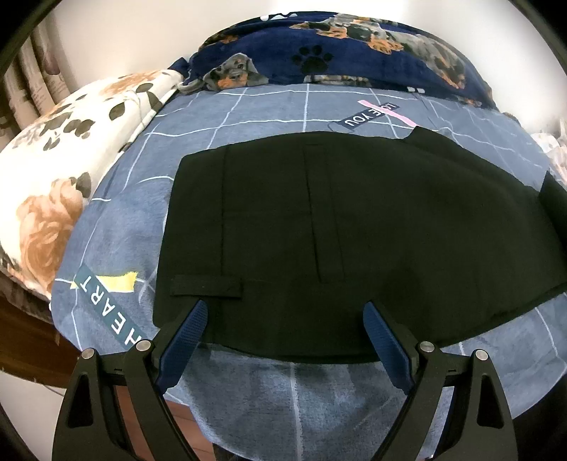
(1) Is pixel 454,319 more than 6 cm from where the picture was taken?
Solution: yes
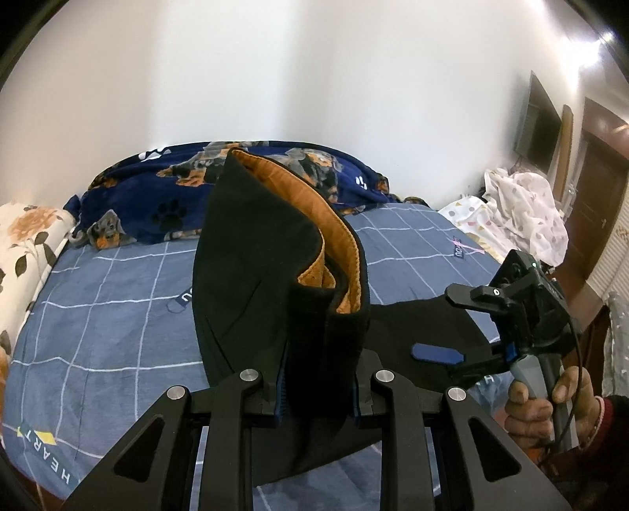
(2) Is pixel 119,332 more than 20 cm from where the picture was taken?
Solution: yes
